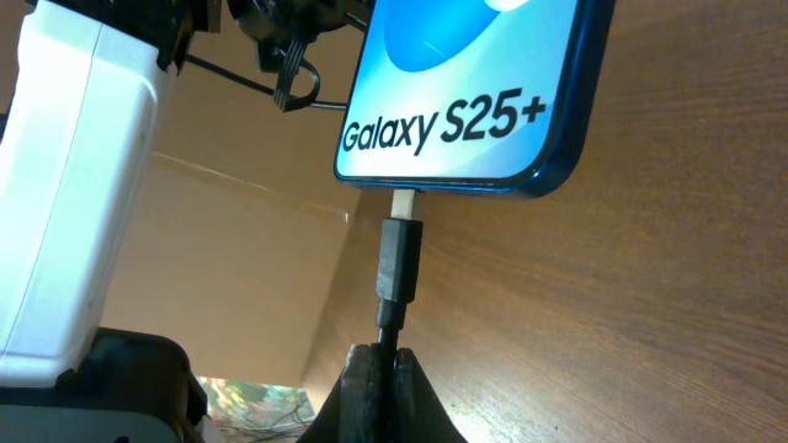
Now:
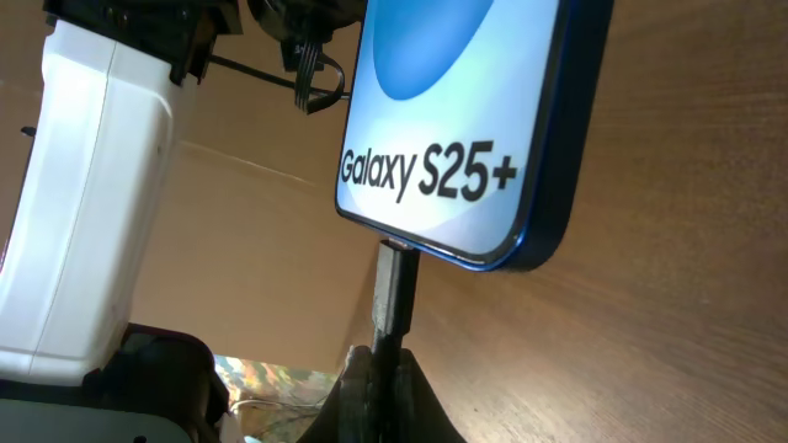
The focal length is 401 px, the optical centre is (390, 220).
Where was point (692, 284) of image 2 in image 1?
[652, 267]
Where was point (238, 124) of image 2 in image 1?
[198, 131]
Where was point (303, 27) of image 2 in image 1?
moved
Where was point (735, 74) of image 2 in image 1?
[677, 83]
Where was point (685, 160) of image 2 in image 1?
[639, 158]
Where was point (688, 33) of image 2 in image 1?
[635, 48]
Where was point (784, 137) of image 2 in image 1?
[720, 135]
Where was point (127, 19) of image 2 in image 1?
moved
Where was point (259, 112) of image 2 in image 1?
[221, 119]
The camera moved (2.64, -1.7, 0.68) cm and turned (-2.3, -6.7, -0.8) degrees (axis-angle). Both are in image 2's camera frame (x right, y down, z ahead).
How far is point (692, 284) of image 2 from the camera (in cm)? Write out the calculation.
In image 1: (652, 267)
Lens distortion: small
Corrected for the turn = (652, 267) rotated by (2.3, 6.7, 0.8) degrees = (723, 259)
Shift in x = 723 - 692 = 31 px
Pixels from centre = 723 - 390 = 333 px
Depth = (focal length · move right - pixels from centre · move ahead) / shift = (401 · 2.64 - 333 · 0.68) / 31 = (1058.64 - 226.44) / 31 = 832.2 / 31 = 26.8 cm
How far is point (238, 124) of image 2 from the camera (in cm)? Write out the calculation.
In image 1: (198, 131)
Lens distortion: small
Corrected for the turn = (198, 131) rotated by (2.3, 6.7, 0.8) degrees = (253, 116)
Shift in x = 253 - 238 = 15 px
Pixels from centre = 253 - 390 = -137 px
Depth = (focal length · move right - pixels from centre · move ahead) / shift = (401 · 2.64 - (-137) · 0.68) / 15 = (1058.64 - (-93.16)) / 15 = 1151.8 / 15 = 76.8 cm
